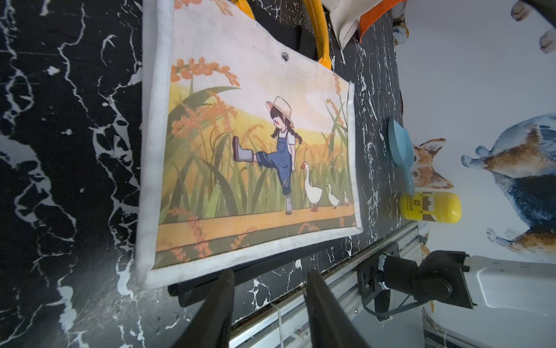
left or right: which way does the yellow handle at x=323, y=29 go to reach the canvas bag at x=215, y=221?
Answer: left
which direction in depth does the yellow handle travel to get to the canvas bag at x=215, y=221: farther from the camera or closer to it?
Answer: closer
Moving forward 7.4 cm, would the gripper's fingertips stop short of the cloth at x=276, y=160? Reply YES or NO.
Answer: YES
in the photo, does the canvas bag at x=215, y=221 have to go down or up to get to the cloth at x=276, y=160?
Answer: up
